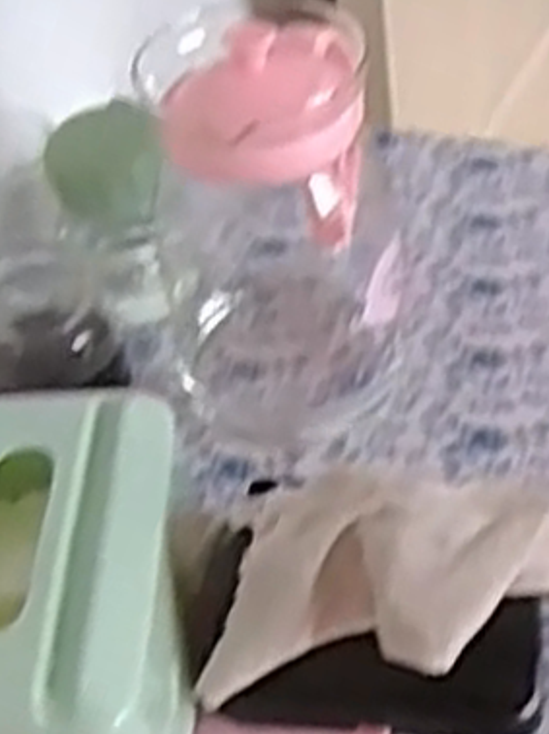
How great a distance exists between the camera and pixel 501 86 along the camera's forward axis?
59.70 inches

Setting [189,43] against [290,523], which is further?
[189,43]

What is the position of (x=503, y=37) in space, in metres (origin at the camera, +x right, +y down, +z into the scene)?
(0.245, -0.352, 1.471)

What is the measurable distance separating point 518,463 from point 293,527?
0.186 m

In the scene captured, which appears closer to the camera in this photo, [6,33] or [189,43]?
[189,43]

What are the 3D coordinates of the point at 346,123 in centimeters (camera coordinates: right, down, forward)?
(3.3, -11.1, 63.0)

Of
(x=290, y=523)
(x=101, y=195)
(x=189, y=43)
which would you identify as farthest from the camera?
(x=101, y=195)

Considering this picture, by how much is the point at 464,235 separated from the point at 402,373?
131 millimetres

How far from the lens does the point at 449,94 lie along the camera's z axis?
1.375 m

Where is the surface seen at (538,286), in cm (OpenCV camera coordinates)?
(15.3, -4.7, 80.0)

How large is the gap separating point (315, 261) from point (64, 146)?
159 mm

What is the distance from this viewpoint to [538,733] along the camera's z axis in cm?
58.2

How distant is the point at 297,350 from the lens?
0.765 metres

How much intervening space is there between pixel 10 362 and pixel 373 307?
194 mm

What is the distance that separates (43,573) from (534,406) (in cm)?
29.3

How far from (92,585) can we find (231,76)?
239 millimetres

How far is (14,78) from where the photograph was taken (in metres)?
0.855

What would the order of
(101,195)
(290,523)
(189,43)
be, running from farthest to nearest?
(101,195), (189,43), (290,523)

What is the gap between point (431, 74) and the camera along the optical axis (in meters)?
1.306

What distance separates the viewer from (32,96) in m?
0.871

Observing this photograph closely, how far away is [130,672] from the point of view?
20.67 inches

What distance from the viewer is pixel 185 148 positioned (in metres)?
0.630
